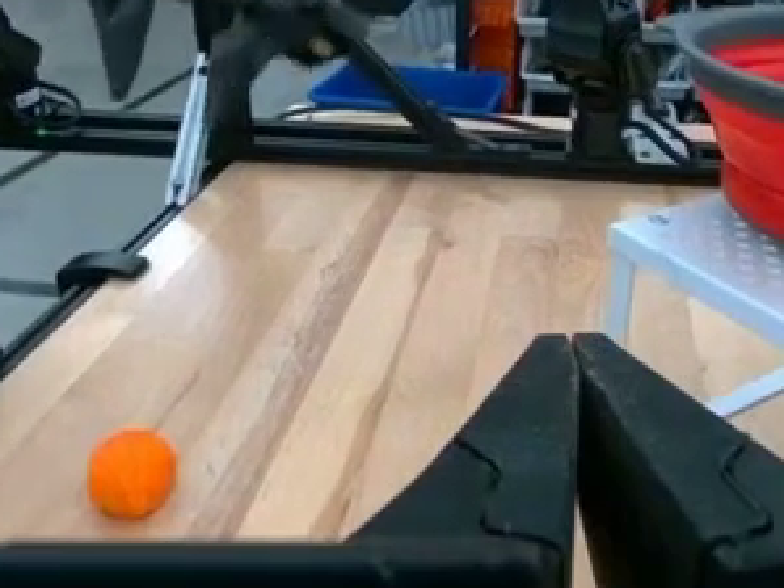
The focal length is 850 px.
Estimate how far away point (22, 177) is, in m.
2.88
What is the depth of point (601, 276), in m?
0.63
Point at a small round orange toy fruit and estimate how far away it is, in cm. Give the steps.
Position in the image: (132, 458)
Edge pixels: (132, 429), (132, 518)
Apparent size = 518 - 429 = 89 px
Real size ≈ 4.2 cm
Depth = focal length · real size / apparent size = 850 · 4.2 / 89 = 40.1 cm
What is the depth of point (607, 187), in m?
0.79
